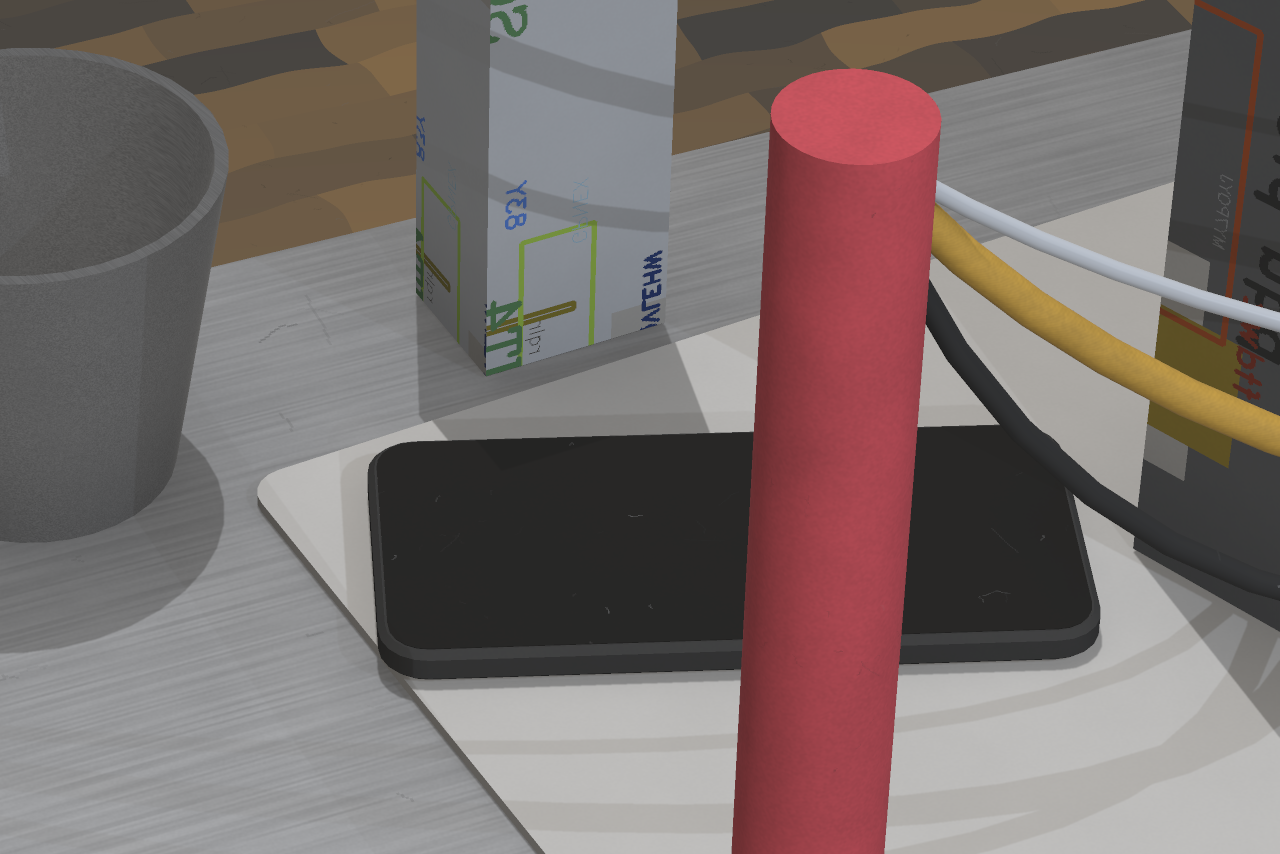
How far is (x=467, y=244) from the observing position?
116.7 centimetres

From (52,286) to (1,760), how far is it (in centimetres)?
10.0

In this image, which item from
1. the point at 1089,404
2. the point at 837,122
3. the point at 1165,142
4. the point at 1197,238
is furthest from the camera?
the point at 1165,142

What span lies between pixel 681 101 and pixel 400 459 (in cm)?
180.5

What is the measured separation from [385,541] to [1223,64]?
0.696 ft

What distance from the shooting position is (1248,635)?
3.644ft

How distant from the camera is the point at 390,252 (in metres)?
1.218

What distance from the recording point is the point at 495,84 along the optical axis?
1.131 m

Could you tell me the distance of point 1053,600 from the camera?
1105 millimetres

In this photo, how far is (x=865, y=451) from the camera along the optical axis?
0.816 meters

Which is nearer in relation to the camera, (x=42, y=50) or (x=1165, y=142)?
(x=42, y=50)

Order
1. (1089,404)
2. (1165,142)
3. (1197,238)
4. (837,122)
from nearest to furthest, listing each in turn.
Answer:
(837,122), (1197,238), (1089,404), (1165,142)

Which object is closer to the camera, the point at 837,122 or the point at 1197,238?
the point at 837,122

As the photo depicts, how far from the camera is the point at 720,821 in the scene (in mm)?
1058

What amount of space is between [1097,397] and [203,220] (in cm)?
21.9

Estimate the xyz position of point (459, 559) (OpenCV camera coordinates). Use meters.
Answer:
(-0.039, 0.029, 1.111)

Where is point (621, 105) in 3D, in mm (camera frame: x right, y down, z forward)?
(-4, -72, 1153)

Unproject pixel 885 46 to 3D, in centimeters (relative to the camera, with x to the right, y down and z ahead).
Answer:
(14.3, -22.2, 298.2)

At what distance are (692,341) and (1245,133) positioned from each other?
18.3 cm

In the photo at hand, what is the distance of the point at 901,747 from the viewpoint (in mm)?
1078

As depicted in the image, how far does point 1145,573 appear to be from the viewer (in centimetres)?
112.7

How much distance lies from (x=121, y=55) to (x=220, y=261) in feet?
0.694
